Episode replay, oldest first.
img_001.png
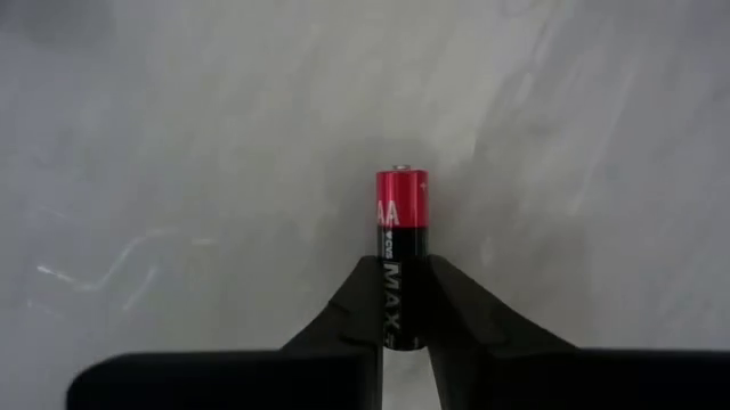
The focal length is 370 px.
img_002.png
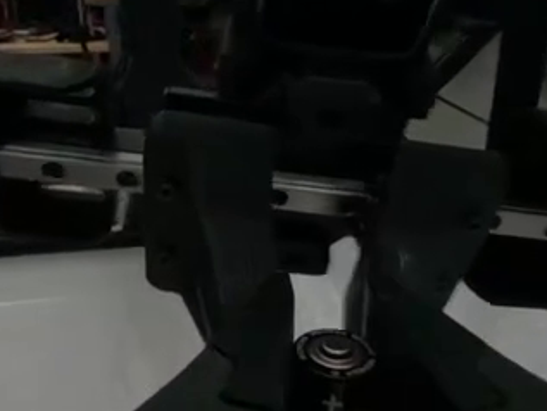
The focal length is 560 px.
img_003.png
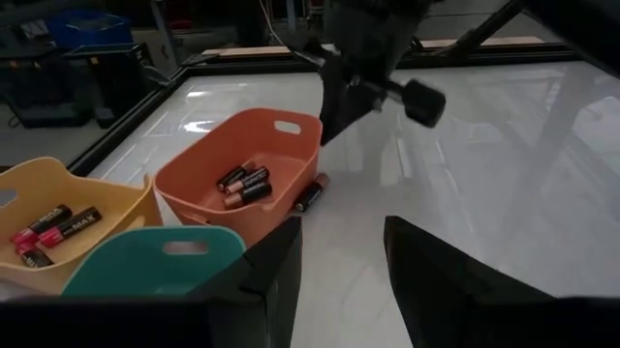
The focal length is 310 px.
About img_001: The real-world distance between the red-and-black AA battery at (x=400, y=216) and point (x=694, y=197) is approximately 9cm.
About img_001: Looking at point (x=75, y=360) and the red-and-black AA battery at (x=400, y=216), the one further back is point (x=75, y=360).
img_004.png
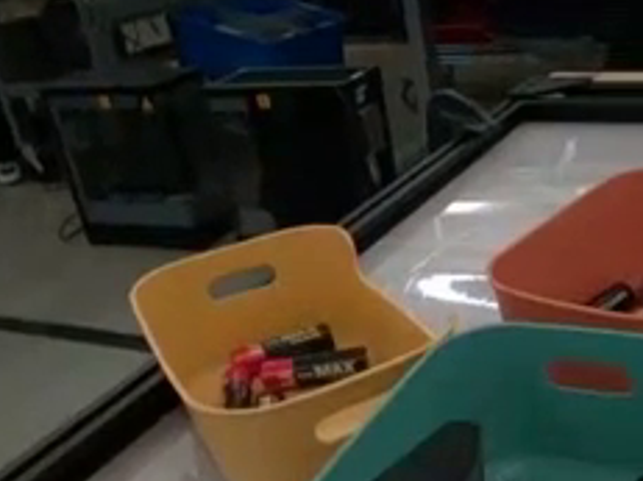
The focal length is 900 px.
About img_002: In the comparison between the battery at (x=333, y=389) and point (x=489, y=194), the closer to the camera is the battery at (x=333, y=389).
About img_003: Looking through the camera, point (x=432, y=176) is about 33cm away.
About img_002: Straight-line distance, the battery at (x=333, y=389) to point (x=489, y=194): 8cm.
